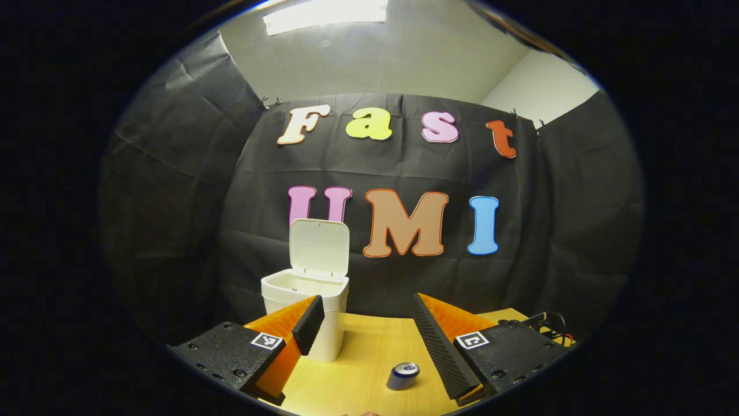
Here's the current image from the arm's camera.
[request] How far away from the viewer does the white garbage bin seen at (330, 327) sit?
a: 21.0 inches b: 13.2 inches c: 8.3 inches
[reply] b
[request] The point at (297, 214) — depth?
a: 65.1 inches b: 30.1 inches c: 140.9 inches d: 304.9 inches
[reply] b
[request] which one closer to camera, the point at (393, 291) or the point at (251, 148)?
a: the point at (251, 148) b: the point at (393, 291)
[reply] b
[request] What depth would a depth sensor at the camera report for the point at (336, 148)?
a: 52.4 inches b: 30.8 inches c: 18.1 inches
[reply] b
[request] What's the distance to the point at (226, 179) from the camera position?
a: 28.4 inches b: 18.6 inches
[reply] a
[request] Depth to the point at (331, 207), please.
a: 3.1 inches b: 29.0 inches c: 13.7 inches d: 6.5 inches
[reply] b
